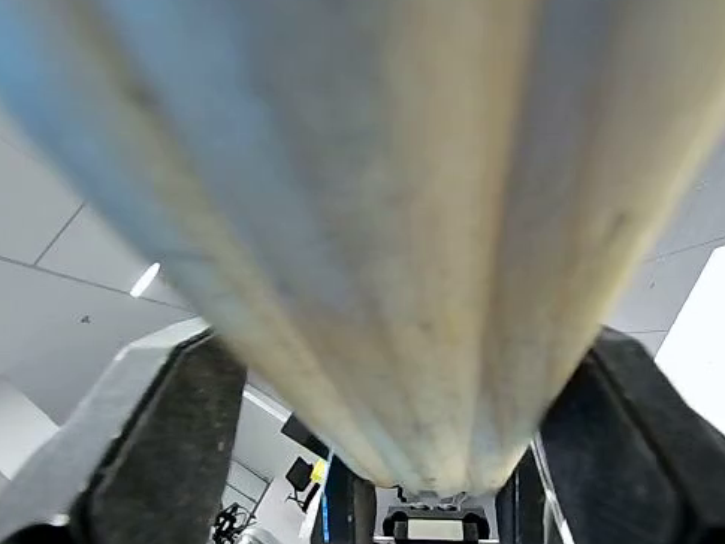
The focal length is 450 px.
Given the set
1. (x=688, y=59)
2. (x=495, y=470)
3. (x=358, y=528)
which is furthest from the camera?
(x=358, y=528)

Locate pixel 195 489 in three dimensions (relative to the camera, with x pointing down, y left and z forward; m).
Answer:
(0.034, 0.026, 0.070)

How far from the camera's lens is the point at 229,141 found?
42 mm

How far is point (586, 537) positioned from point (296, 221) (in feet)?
0.21

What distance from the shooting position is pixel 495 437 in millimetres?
79

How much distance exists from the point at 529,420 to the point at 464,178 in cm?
5.1

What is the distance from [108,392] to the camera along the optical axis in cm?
6.4

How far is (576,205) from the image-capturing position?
46 mm

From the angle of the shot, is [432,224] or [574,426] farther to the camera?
[574,426]

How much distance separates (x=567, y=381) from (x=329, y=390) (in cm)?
3.7

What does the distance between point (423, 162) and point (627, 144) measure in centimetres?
1.9

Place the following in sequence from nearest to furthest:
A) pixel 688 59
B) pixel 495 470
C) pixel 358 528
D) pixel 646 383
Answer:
pixel 688 59 → pixel 646 383 → pixel 495 470 → pixel 358 528

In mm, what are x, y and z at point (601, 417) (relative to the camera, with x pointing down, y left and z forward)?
(21, -34, 62)

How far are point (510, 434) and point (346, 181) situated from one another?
0.06 meters

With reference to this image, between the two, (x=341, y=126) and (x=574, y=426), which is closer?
(x=341, y=126)

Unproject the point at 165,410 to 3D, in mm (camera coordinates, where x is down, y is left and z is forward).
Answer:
(19, 27, 65)

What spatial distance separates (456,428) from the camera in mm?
75

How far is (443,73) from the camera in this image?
3.7cm

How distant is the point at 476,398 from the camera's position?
6.8cm

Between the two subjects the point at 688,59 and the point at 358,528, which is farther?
the point at 358,528

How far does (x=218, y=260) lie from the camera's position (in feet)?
0.17

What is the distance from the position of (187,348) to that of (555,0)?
0.06 m

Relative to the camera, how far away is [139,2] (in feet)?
0.12
